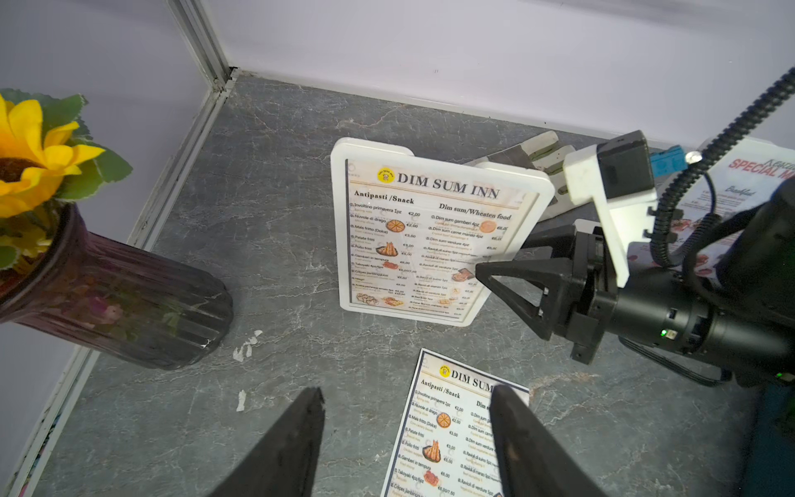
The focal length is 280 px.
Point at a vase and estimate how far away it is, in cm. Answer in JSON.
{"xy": [136, 306], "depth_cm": 24.3}
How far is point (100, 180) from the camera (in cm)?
15.5
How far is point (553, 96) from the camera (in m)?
0.519
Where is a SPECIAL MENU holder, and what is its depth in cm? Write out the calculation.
Location: (426, 218)
Opposite edges: (334, 221), (515, 252)
Apparent size = sqrt((515 - 334)**2 + (252 - 221)**2) = 184 px
Physical size ~ 16.7 cm
Depth = focal length * physical size / apparent size = 280 * 16.7 / 184 = 25.4 cm
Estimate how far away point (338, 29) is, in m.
0.462
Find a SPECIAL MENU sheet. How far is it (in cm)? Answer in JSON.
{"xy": [443, 461], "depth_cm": 30.8}
